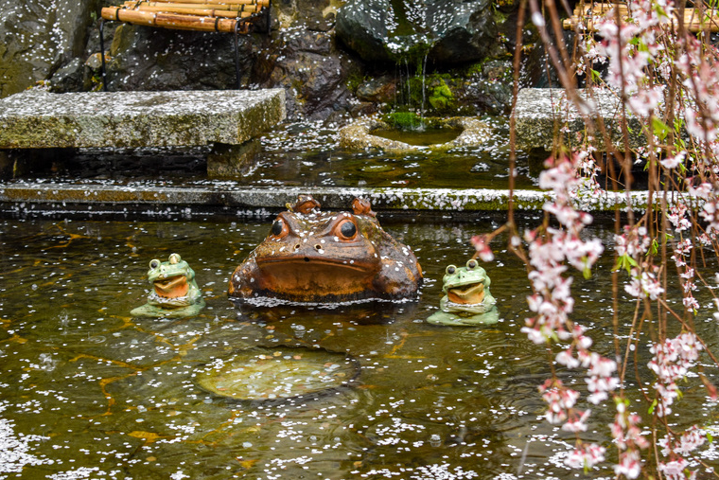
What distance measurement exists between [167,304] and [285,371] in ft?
3.59

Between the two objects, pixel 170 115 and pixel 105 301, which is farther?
pixel 170 115

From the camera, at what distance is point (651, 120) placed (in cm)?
163

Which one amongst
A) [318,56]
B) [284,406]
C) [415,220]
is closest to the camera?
[284,406]

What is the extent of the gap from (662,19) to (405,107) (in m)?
7.65

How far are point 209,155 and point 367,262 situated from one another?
3192mm

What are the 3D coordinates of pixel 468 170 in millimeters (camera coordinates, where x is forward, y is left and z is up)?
(6930, -926, 585)

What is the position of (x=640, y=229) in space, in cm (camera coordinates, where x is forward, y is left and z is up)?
(196, -67, 2)

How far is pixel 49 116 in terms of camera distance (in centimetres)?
681

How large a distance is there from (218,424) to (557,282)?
6.64ft

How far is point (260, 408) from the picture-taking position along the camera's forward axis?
3.37 meters

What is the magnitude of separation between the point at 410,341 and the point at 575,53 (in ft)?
7.30

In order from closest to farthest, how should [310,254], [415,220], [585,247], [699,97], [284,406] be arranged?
1. [585,247]
2. [699,97]
3. [284,406]
4. [310,254]
5. [415,220]

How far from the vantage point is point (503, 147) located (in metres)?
7.72

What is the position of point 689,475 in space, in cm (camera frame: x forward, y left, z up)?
(248, -100, -71)

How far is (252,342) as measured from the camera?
4063mm

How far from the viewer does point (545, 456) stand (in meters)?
2.93

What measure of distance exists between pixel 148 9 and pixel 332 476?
745 centimetres

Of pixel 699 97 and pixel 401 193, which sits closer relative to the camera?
pixel 699 97

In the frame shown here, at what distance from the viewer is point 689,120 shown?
6.13 feet

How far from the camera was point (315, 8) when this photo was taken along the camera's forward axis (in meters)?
10.2

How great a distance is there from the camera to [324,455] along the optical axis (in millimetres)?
2988
